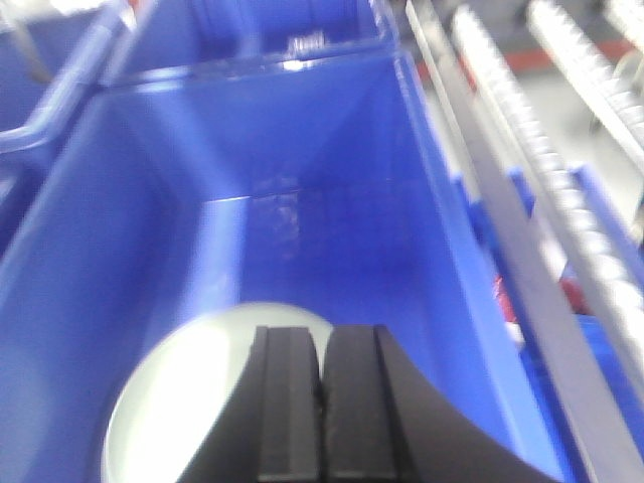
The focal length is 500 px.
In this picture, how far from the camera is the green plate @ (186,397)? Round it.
The green plate @ (186,397) has a depth from the camera of 42 centimeters.

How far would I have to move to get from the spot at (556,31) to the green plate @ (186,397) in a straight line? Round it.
The estimated distance from the green plate @ (186,397) to the spot at (556,31) is 92 centimeters.

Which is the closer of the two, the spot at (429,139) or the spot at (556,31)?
Comparing the spot at (429,139) with the spot at (556,31), the nearer to the camera is the spot at (429,139).

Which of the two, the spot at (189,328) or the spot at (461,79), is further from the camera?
Of the spot at (189,328) and the spot at (461,79), the one sitting further away is the spot at (461,79).

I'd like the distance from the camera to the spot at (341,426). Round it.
The distance between the lens and the spot at (341,426) is 8 centimeters.

